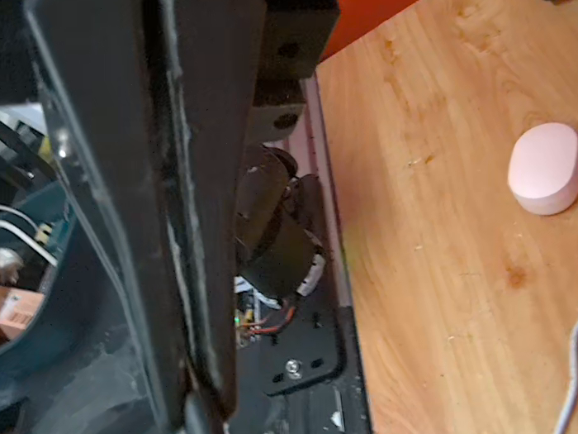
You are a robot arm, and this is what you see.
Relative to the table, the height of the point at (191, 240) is 28.0 cm.
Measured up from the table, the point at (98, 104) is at 30.6 cm.
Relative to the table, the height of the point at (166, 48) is 30.1 cm.
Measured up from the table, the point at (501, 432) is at 0.0 cm.
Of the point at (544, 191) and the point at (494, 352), the point at (544, 191) is higher.
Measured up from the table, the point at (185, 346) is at 27.2 cm.
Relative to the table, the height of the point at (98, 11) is 31.5 cm.
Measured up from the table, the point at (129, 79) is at 30.4 cm.
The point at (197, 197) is 28.4 cm above the table.
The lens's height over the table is 33.8 cm.
